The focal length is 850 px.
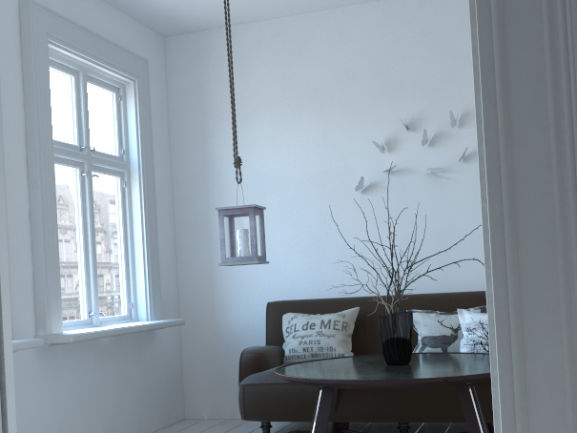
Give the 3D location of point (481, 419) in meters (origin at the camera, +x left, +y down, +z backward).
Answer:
(-0.88, 0.93, -3.87)

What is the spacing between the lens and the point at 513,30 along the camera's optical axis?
5.30ft

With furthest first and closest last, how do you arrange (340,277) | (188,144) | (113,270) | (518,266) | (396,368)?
(188,144) → (340,277) → (113,270) → (396,368) → (518,266)

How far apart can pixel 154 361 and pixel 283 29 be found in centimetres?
248

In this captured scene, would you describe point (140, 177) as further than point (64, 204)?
Yes

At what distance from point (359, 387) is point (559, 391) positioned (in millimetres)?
2316

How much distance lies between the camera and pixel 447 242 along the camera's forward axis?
18.4ft

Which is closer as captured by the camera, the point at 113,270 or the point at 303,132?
the point at 113,270

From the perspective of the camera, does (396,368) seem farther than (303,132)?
No

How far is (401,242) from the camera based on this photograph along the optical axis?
18.7 ft

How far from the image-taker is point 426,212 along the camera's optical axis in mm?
5662

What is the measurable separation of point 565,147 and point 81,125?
3.97 meters

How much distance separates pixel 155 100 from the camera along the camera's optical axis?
605 cm

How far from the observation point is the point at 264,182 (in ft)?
19.7

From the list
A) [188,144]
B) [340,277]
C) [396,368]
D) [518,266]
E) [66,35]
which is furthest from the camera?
[188,144]

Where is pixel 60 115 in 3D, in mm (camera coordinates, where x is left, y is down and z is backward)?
(1339, -592, -4940)

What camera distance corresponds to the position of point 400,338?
431 centimetres

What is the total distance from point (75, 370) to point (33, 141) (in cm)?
131

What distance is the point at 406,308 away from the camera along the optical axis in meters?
5.41

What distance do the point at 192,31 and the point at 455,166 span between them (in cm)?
214

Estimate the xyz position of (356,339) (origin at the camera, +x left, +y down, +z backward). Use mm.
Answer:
(-435, 790, -5449)

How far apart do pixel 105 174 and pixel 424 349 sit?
89.5 inches

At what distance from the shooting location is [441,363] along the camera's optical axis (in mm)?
4324
